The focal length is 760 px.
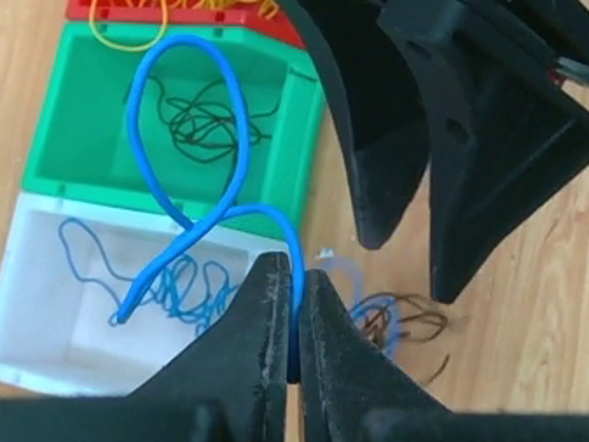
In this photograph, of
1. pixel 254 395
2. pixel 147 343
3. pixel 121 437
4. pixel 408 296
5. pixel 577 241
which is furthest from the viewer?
pixel 147 343

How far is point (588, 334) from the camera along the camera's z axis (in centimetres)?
43.1

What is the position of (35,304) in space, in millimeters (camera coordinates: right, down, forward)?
(-175, 56, 513)

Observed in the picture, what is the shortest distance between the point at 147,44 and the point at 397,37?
0.33 meters

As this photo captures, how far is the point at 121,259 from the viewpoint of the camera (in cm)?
54.2

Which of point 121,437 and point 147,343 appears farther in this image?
point 147,343

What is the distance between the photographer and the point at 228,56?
0.48 metres

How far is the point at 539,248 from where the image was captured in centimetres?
44.8

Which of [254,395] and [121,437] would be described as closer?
[121,437]

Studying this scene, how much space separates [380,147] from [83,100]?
1.051ft

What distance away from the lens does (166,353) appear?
522mm

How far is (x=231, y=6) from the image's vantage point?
0.53 metres

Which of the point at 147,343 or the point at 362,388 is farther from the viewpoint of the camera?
the point at 147,343

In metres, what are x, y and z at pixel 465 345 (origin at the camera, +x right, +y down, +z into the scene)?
(0.102, 0.074, 0.454)

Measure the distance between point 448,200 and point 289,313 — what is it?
0.419 feet

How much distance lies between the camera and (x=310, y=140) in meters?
0.48

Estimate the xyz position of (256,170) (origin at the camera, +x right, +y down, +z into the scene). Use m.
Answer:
(-0.026, -0.035, 0.520)

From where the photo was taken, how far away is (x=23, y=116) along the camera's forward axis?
61.5cm

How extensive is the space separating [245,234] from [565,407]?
0.684 feet

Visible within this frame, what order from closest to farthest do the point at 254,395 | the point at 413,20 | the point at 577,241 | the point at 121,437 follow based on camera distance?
the point at 121,437 < the point at 254,395 < the point at 413,20 < the point at 577,241

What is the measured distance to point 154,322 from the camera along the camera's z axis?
52.9 centimetres

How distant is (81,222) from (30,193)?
0.04m

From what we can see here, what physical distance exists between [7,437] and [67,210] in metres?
0.47
